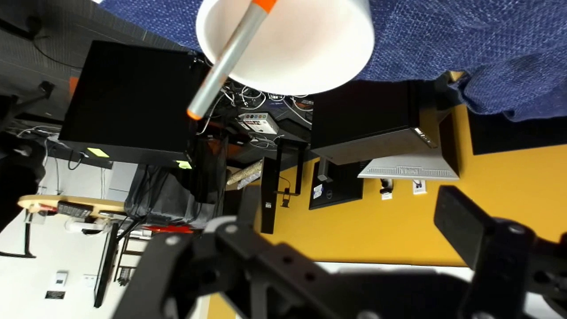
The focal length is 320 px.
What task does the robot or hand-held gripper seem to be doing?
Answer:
Probably putting a pen in a cup
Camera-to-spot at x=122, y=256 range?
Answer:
205cm
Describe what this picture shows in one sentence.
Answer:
A tilted wrist-camera view shows black gripper jaws over a yellow surface, with a white cup, a grey stick with orange ends and blue fabric near the top, and dark equipment and cables in a cluttered room behind.
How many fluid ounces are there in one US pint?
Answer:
16 fluid ounces
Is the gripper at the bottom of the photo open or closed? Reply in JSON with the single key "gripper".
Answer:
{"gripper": "open"}
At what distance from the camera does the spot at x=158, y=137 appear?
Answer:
140cm
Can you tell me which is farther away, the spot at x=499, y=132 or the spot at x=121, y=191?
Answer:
the spot at x=121, y=191
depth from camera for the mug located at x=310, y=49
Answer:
19cm
